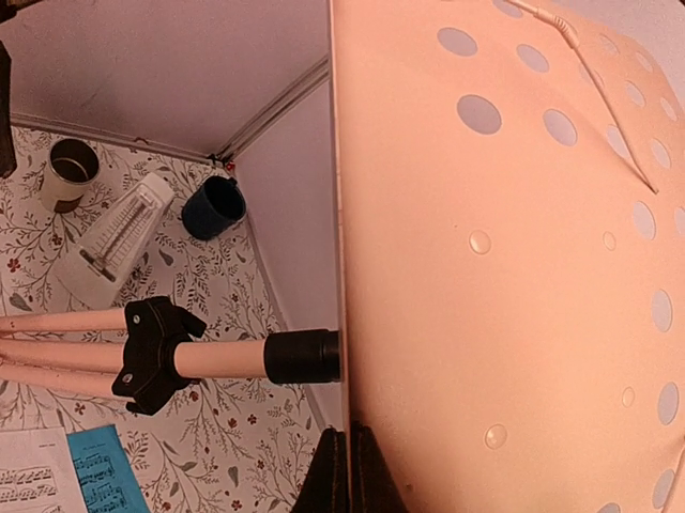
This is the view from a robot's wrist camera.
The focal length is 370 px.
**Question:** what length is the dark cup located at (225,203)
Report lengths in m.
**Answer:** 0.114 meters

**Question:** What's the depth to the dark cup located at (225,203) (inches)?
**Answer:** 24.8 inches

